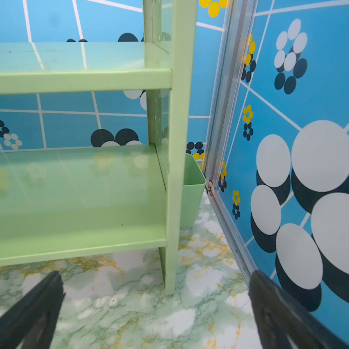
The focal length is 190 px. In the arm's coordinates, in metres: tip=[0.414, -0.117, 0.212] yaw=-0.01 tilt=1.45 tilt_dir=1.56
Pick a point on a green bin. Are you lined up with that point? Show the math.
Green bin: pixel (193, 193)
Spot straight below the gripper: (151, 343)
Gap right in the picture: about 0.065 m
Gap up in the picture: about 0.184 m
Picture right, in the arm's axes = (cos(yaw), sin(yaw)) = (cos(-0.01), sin(-0.01)) = (1.000, -0.010)
Picture up, in the arm's axes = (-sin(yaw), cos(yaw)) = (0.010, 1.000)
Move = gap right * picture right + gap up * picture up = 0.065 * (1.000, -0.010) + 0.184 * (0.010, 1.000) = (0.067, 0.183) m
New position = tip + move = (0.414, -0.117) + (0.067, 0.183) = (0.481, 0.066) m
Length of the move = sqrt(0.067^2 + 0.183^2) = 0.195 m
Lined up (within 0.02 m)? 0.195 >= 0.02, so no
